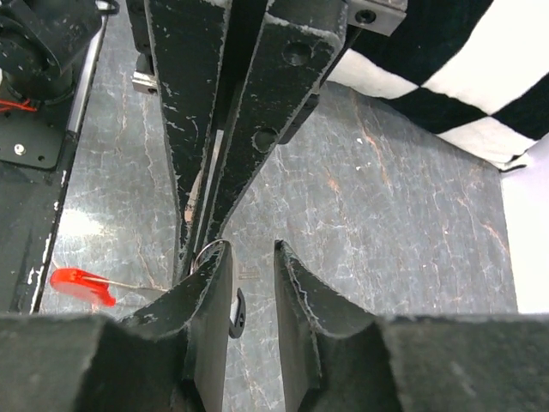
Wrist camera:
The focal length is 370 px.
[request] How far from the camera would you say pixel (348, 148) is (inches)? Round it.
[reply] About 22in
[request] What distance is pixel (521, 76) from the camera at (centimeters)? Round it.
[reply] About 50cm
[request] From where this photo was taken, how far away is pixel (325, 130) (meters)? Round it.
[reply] About 0.55m
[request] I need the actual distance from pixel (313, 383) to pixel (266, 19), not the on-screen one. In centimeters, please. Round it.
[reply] About 8cm
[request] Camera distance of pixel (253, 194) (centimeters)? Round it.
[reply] About 47cm
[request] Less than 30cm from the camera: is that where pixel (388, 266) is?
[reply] No
